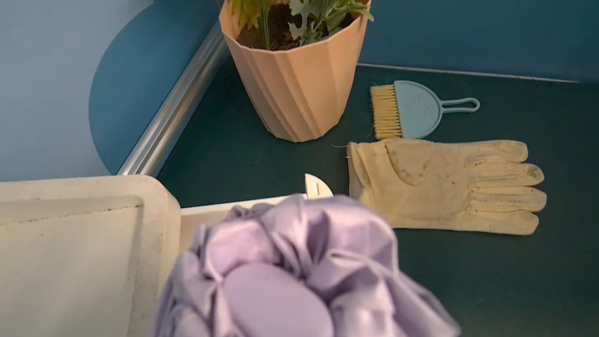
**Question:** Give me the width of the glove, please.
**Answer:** Best guess: 12.8 cm.

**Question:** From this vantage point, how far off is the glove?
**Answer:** 39.3 cm.

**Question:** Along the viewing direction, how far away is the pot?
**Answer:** The pot sits about 35.9 cm away.

